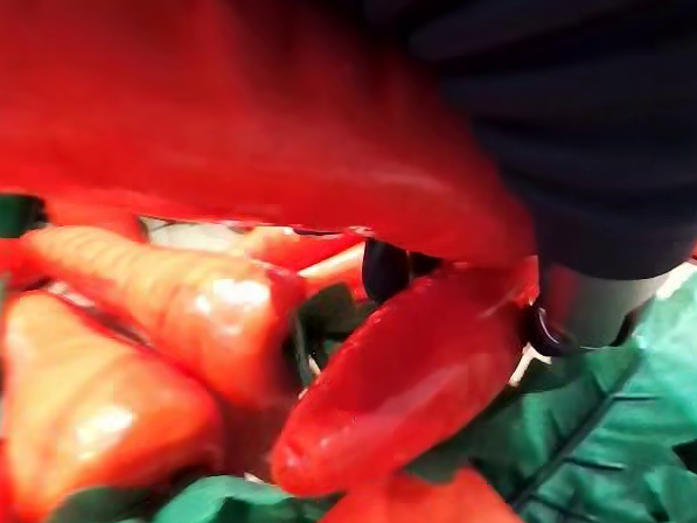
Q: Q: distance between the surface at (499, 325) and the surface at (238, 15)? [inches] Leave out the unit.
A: 3.4
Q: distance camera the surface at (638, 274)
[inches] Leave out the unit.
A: 2.3
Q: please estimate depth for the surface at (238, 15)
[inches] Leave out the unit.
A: 1.8
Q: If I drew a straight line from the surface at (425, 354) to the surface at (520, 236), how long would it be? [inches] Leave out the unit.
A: 1.3
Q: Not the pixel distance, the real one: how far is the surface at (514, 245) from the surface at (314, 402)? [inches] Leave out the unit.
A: 2.2
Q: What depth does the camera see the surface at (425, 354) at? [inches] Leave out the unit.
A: 3.3
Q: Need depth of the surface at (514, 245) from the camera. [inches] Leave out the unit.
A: 2.9
